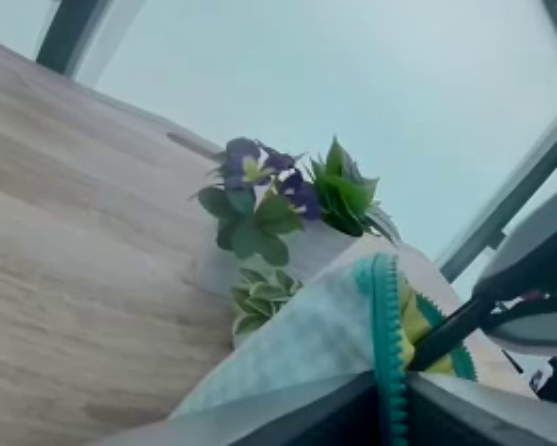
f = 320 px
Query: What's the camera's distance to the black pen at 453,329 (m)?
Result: 0.123 meters
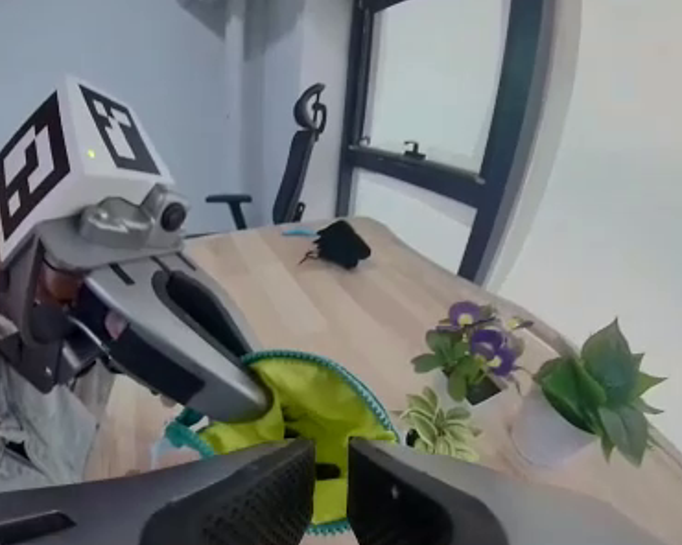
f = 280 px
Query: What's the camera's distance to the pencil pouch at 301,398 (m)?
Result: 0.128 meters
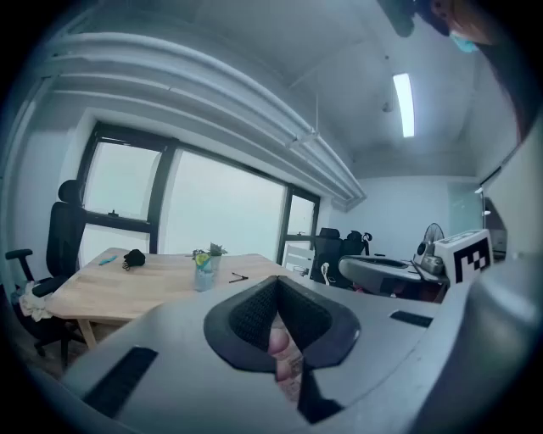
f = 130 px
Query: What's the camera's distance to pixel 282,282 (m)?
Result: 0.098 meters
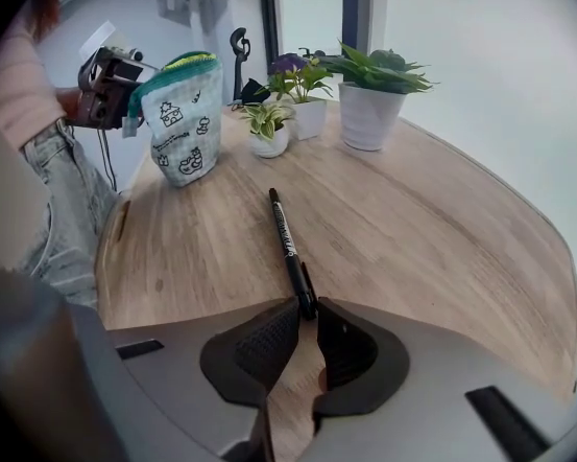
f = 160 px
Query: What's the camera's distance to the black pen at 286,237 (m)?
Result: 0.138 meters
